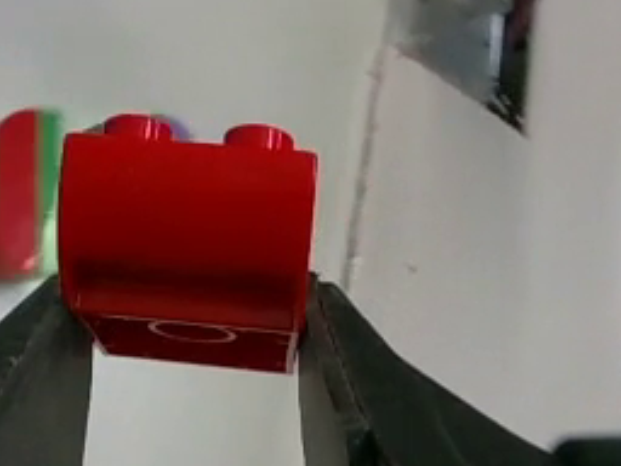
> Depth of point <452, 389> from the viewer?
[A] 53.4cm
[B] 35.2cm
[A] 53.4cm
> I'd like to know the distance between point <277, 311> and point <452, 389>.
[A] 24.4cm
[B] 14.0cm
[C] 8.0cm
[D] 42.7cm
[D] 42.7cm
> Point <277, 311> is how far from the camera?
[A] 12.1cm
[B] 6.4cm
[A] 12.1cm
> Not the pixel distance, the real one: how far is point <326, 389> from point <37, 374>?
[A] 0.7cm
[B] 1.5cm
[C] 3.2cm
[C] 3.2cm
> the depth at point <37, 374>?
[A] 10.5cm
[B] 15.1cm
[A] 10.5cm
> What is the distance between the camera and point <352, 13>?
[A] 14.5cm
[B] 52.9cm
[C] 27.7cm
[D] 7.6cm
[B] 52.9cm
